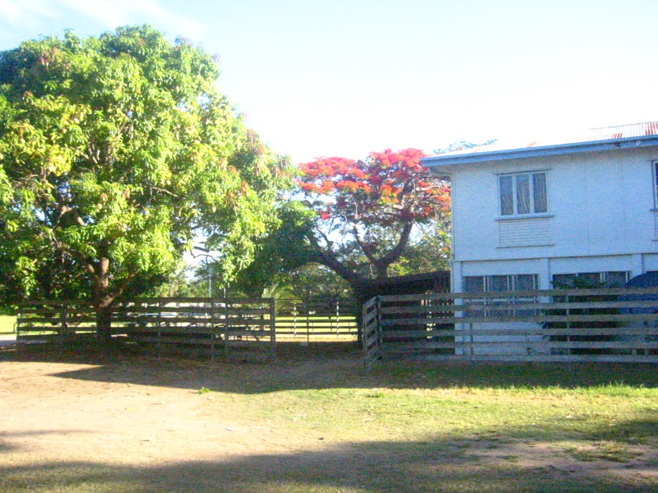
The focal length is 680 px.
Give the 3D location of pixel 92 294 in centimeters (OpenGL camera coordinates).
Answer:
(-708, -145, -2030)

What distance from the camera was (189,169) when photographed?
16.3 metres

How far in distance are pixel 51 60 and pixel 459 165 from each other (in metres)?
10.4

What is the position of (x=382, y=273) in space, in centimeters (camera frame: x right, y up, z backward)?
(214, -109, -2714)

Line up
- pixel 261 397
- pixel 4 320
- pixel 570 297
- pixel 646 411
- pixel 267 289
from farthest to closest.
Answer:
pixel 4 320, pixel 267 289, pixel 570 297, pixel 261 397, pixel 646 411

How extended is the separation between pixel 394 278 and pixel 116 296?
810cm

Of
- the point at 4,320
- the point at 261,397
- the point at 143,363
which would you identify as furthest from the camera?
the point at 4,320

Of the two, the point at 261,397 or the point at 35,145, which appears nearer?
the point at 261,397

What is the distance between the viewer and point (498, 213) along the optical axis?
1731cm

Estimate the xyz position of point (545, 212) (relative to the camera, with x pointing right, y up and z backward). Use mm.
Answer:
(5403, 859, -16969)

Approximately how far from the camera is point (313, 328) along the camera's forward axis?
27.1m

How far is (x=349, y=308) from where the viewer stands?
2697 cm

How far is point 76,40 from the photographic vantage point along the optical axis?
17562mm

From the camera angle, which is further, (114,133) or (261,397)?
(114,133)

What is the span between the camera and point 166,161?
16.4 m

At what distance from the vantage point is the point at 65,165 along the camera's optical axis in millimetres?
15172

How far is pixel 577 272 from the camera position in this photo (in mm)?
16562

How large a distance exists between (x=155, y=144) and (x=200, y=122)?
257 cm

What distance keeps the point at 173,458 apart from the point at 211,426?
2041mm

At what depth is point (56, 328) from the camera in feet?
65.8

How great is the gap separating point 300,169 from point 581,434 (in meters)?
20.3

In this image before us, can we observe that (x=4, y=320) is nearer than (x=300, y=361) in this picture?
No

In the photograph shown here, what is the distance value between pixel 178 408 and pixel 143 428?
175cm
